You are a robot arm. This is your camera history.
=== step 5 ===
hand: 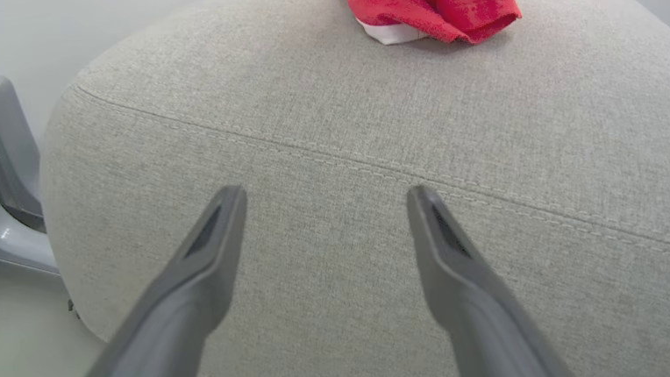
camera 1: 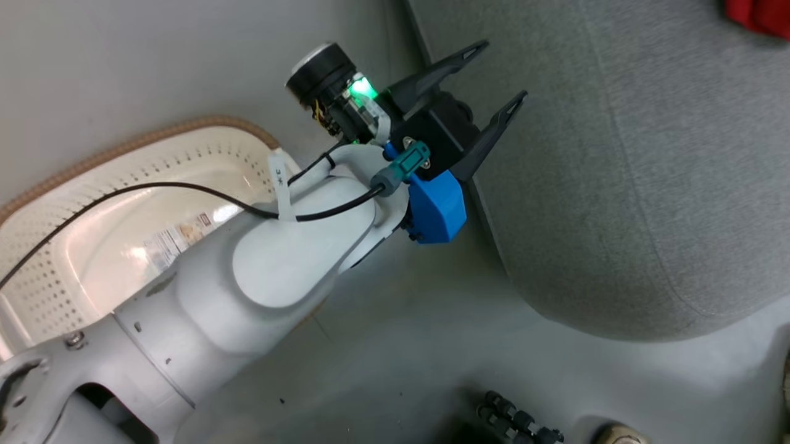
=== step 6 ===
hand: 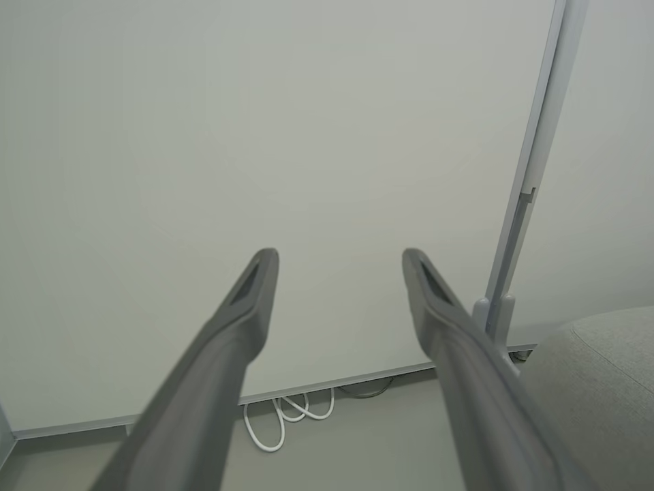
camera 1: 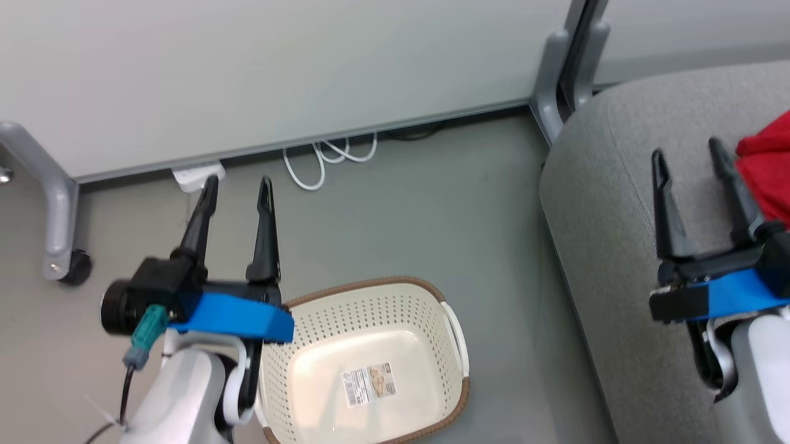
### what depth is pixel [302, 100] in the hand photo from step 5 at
9.9 in

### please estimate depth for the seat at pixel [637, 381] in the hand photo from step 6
15.1 in

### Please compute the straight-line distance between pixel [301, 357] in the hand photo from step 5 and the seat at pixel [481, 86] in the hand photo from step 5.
8.1 in

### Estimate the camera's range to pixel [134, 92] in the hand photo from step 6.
17.7 in

